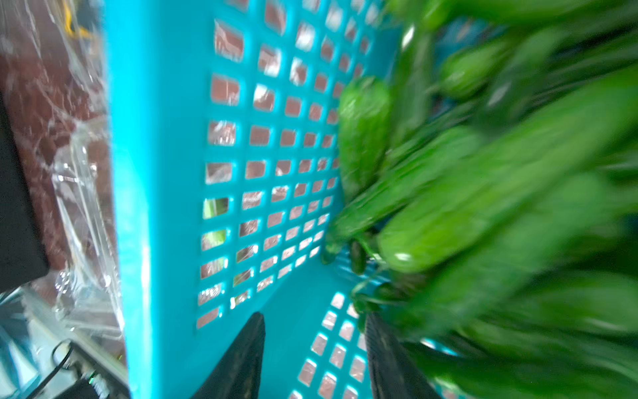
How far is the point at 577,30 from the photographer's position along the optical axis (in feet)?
0.28

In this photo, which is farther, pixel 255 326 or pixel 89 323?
pixel 89 323

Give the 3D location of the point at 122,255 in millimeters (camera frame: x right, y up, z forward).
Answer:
(-56, -16, 65)

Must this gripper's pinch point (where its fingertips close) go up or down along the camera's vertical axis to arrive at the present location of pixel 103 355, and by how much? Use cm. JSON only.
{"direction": "down", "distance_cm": 20.0}

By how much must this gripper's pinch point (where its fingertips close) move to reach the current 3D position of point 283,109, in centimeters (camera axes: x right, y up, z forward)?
(-1.2, 8.2, -0.9)

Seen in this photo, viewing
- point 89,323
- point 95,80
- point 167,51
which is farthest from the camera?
point 89,323

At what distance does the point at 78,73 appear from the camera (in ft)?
0.79

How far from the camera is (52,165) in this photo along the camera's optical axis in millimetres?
308

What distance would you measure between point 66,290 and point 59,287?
0.97 inches

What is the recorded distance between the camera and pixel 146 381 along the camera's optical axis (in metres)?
0.08

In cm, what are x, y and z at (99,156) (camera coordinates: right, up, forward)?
(-24.7, 4.2, 25.7)

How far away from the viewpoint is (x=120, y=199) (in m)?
0.06

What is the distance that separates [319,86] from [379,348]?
0.319ft

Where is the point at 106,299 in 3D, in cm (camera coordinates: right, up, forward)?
(-30.0, -14.0, 32.4)

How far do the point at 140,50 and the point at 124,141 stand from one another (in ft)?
0.06

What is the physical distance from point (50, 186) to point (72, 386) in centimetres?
29.2

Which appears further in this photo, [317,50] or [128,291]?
[317,50]

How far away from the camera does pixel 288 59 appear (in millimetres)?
81

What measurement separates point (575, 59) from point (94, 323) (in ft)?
1.92

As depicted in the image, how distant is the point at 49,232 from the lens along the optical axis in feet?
1.18

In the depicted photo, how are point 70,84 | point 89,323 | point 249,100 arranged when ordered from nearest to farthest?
point 249,100 → point 70,84 → point 89,323

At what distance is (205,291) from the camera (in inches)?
3.68

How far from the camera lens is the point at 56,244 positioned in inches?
14.10

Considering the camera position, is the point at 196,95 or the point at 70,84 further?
the point at 70,84

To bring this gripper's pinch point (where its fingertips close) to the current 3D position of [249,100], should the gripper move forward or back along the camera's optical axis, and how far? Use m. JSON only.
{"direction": "back", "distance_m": 0.023}

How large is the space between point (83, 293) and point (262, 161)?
0.46 m

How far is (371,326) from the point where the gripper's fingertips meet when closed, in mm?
24
